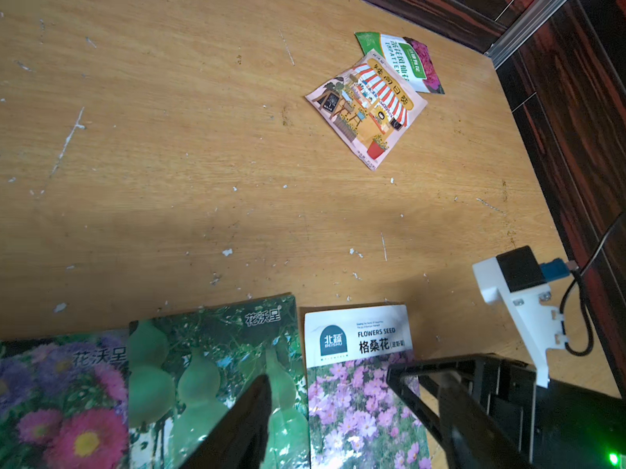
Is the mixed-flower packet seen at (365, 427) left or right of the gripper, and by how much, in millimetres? 13 millimetres right
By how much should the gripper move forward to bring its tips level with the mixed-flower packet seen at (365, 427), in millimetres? about 71 millimetres
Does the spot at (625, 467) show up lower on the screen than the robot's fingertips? yes
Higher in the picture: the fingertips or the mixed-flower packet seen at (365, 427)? the fingertips
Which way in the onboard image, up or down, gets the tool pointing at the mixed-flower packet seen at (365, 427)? down
